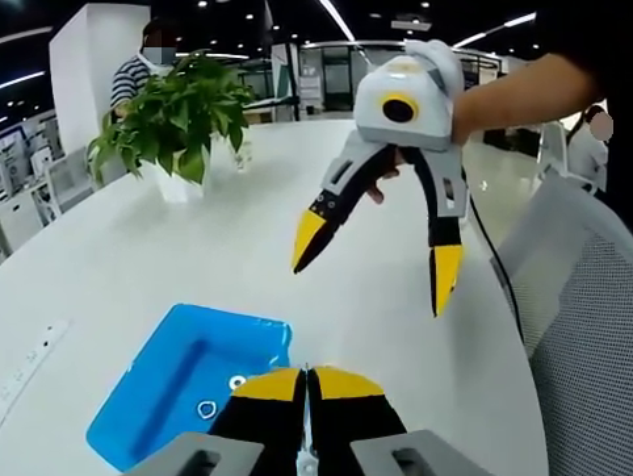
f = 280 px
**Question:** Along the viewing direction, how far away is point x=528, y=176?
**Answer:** 3.10 metres

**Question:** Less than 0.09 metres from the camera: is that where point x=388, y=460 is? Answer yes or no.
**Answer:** Yes

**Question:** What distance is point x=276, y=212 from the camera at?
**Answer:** 0.52 metres

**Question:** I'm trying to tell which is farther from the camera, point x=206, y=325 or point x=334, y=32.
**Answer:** Point x=334, y=32

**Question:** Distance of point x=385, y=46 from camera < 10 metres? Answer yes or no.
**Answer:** Yes

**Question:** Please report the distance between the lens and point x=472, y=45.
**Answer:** 4.25 metres

